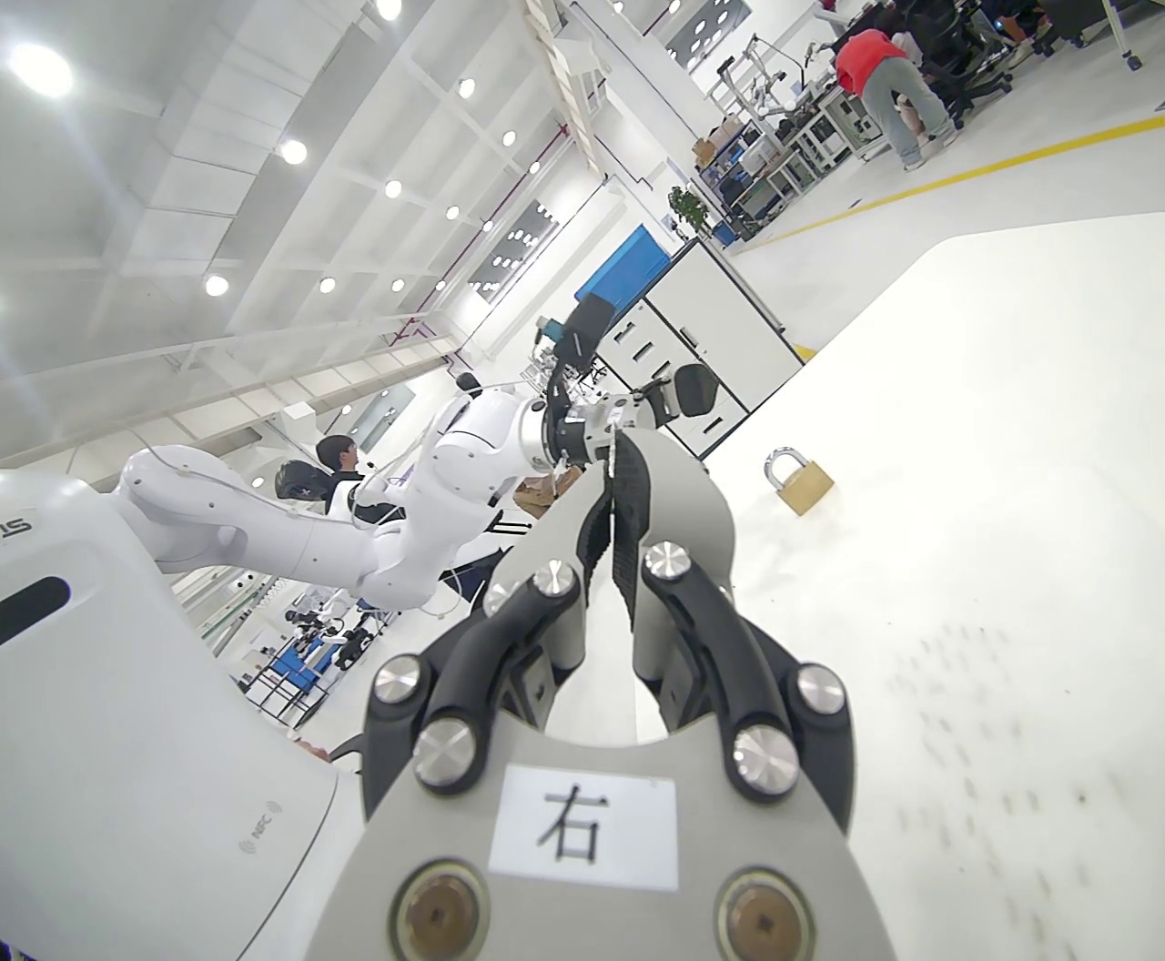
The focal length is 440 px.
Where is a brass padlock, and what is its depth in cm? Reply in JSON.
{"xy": [806, 485], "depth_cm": 39.8}
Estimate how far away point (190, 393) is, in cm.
405.5
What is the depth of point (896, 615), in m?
0.264
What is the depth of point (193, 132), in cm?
245.1
